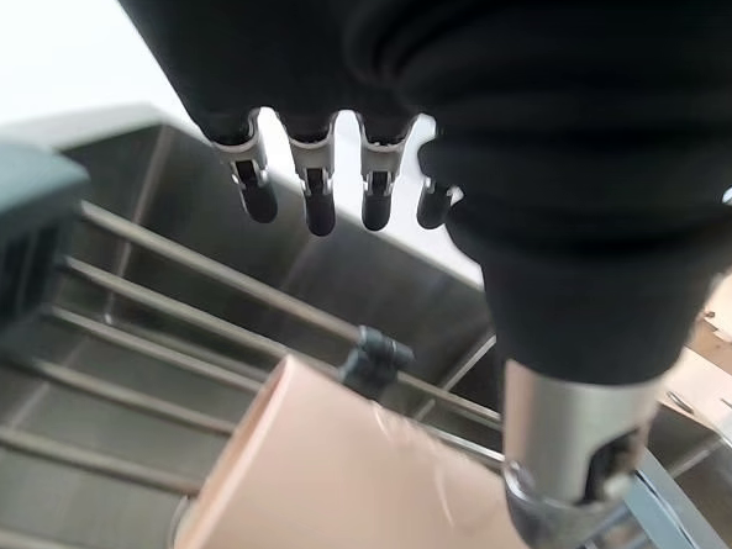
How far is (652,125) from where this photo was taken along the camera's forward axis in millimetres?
44

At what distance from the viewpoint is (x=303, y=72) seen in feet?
0.26

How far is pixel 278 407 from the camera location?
5.06 inches

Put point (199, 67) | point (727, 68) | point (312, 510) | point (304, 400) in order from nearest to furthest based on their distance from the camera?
1. point (727, 68)
2. point (199, 67)
3. point (312, 510)
4. point (304, 400)

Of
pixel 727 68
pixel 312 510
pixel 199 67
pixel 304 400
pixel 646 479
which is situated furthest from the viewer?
pixel 646 479

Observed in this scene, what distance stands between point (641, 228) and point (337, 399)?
4.89 inches

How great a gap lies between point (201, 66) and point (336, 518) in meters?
0.12

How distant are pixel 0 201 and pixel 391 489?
0.558 feet

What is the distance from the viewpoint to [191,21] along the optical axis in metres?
0.07

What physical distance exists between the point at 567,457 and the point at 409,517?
0.07 metres

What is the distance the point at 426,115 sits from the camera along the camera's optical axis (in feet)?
0.22

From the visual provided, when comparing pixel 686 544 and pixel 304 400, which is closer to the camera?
pixel 304 400

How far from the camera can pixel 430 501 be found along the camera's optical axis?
0.13 m

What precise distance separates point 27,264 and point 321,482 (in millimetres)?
156

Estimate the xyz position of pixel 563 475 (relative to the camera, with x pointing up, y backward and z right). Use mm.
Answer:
(-39, -70, 38)

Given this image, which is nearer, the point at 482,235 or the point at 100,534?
the point at 482,235

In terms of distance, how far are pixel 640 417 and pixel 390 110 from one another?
8.1 centimetres

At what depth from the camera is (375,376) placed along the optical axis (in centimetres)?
23.5

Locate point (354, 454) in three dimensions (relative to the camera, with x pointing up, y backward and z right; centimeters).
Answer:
(-6.4, -13.1, -0.4)

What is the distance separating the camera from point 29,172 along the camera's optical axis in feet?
0.52

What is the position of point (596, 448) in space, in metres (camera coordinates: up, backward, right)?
(-0.031, -0.066, 0.041)

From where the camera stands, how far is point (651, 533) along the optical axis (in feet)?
0.63
